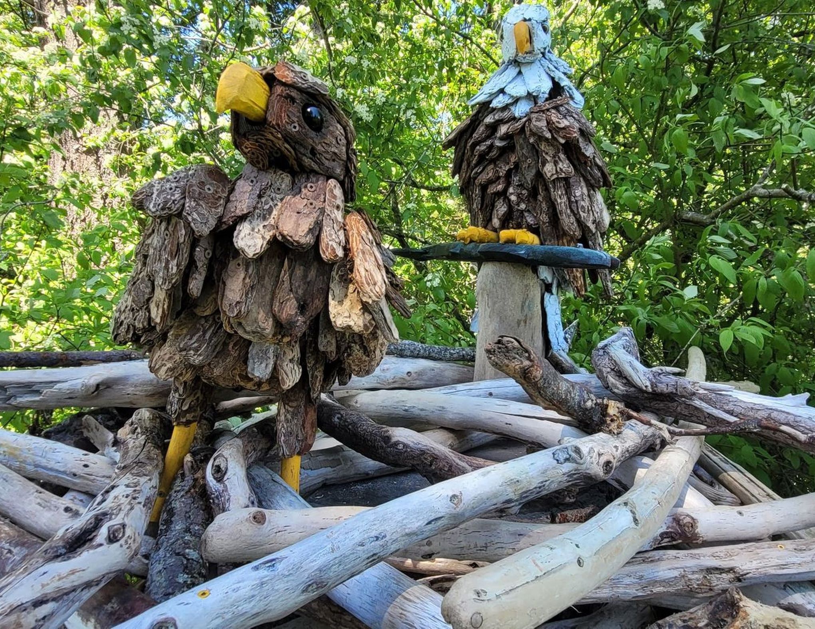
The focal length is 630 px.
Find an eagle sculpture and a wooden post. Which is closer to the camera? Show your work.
Eagle sculpture: pixel (262, 266), depth ≈ 103.3 cm
Wooden post: pixel (507, 310), depth ≈ 161.4 cm
Depths: 103.3 < 161.4
Closer to the camera: eagle sculpture
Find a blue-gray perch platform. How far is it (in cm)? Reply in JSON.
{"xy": [515, 255], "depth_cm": 145.7}
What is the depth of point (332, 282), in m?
1.025
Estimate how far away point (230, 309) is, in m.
0.998
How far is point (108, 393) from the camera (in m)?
1.413
